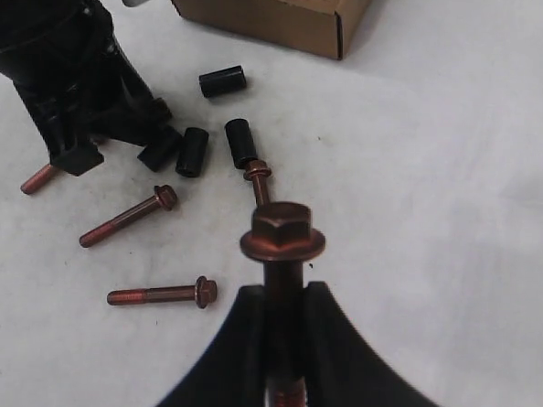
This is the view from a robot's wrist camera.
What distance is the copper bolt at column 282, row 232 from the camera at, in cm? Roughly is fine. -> Maybe 10 cm.
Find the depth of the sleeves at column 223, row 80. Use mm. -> About 311 mm from the camera.
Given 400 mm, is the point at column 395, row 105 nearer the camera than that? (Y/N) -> Y
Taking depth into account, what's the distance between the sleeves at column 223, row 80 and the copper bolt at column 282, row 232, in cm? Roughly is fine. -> About 24 cm.
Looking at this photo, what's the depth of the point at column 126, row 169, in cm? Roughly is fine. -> Estimated at 31 cm.
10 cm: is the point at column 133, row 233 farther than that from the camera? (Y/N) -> Y
